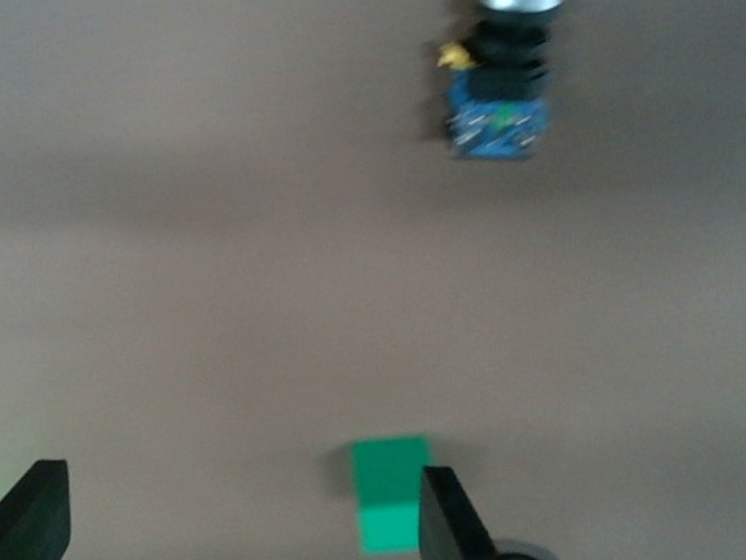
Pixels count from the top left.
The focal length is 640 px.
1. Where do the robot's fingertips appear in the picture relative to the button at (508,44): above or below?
below
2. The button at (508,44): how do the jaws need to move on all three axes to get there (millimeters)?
right: 94, up: 138 and forward: 85
